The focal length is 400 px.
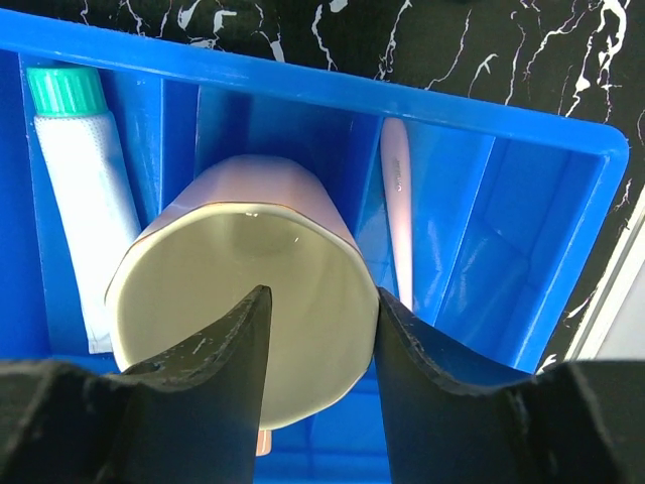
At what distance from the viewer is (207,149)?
0.205 m

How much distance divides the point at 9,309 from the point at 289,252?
14.5 cm

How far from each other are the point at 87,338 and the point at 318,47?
21.6 cm

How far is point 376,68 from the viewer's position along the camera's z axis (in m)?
0.204

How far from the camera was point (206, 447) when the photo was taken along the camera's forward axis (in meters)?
0.067

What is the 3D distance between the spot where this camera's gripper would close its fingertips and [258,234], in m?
0.072

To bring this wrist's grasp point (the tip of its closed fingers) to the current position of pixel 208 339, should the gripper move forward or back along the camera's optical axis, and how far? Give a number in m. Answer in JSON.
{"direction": "back", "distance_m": 0.056}

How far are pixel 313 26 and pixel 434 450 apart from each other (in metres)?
0.193

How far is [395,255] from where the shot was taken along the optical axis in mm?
235

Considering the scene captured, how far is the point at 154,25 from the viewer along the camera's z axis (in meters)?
0.188

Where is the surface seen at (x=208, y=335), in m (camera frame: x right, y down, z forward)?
(-0.029, 0.022, 0.096)

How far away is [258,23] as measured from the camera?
0.192 meters

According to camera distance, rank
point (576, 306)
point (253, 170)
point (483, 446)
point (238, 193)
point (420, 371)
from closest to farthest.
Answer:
point (483, 446) < point (420, 371) < point (238, 193) < point (253, 170) < point (576, 306)

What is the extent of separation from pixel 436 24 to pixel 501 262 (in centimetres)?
12.5

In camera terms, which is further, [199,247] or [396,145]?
[396,145]

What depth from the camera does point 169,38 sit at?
190mm

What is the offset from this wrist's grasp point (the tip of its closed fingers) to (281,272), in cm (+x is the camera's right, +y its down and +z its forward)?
(-2.1, -0.6, 4.8)

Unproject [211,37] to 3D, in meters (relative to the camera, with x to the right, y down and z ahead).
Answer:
(-0.057, -0.102, 0.192)

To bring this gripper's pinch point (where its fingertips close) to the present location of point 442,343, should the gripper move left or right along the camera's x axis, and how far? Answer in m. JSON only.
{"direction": "right", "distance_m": 0.029}

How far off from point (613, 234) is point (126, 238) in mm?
298

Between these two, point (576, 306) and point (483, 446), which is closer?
point (483, 446)

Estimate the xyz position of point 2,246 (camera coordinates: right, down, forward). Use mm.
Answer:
(-156, 0, 188)

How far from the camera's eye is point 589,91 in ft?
0.719

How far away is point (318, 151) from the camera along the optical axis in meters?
0.214

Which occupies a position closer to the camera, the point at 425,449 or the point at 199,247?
the point at 425,449

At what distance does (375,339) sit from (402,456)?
4.4 centimetres

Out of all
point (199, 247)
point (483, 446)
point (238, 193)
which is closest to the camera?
point (483, 446)
